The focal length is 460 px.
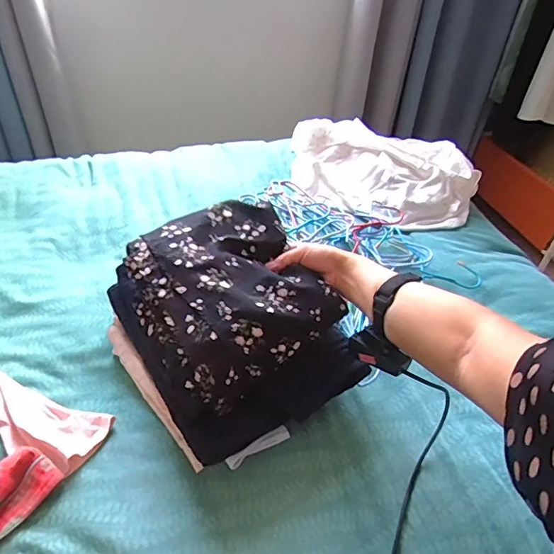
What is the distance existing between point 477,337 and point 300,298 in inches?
8.92

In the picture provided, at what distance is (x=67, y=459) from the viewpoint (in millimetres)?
532

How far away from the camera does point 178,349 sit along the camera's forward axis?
0.51 m

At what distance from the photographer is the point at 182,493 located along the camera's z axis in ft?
1.74

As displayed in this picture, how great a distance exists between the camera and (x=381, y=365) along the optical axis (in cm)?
52.4

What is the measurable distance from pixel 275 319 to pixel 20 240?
589mm

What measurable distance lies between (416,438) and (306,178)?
0.70 m

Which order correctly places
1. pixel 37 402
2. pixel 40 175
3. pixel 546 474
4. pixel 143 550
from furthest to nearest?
pixel 40 175 > pixel 37 402 > pixel 143 550 > pixel 546 474

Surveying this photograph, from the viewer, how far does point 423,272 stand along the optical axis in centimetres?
81.5

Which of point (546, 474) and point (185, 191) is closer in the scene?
point (546, 474)

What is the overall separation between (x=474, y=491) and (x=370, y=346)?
0.714 feet

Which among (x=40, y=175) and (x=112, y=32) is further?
(x=112, y=32)

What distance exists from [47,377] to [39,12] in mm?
1080

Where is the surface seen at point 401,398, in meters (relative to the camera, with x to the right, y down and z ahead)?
(0.173, 0.169, 0.633)

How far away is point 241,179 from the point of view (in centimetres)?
105.2

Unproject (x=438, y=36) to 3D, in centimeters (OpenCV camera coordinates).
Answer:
(53.0, -79.1, 150.0)

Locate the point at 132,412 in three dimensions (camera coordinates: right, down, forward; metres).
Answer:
(-0.192, 0.180, 0.606)

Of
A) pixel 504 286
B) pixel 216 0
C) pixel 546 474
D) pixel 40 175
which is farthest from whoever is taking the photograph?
pixel 216 0

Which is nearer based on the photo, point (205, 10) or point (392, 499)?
point (392, 499)

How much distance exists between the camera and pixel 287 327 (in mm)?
549

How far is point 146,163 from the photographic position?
107.7 centimetres

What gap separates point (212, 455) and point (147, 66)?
1468mm

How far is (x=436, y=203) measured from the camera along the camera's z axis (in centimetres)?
96.5
